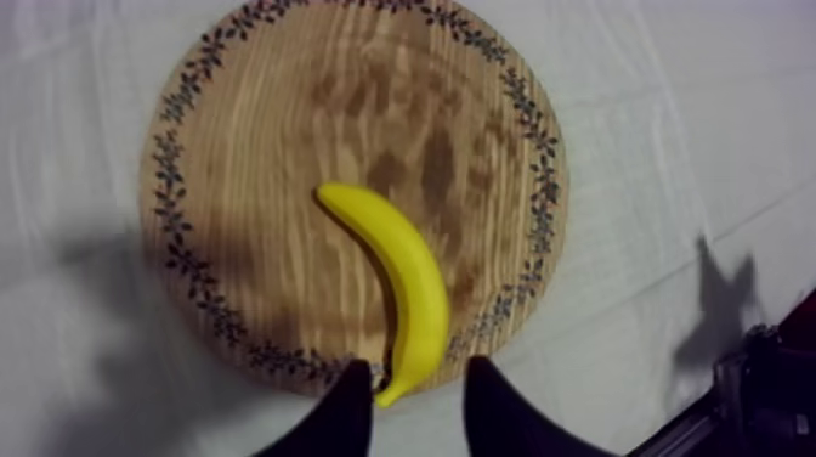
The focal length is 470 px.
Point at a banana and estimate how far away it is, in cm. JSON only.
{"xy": [395, 280], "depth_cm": 33.7}
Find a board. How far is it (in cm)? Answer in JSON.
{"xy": [281, 146], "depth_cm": 34.0}
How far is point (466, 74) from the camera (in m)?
0.374
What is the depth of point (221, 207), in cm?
32.4
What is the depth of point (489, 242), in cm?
37.1
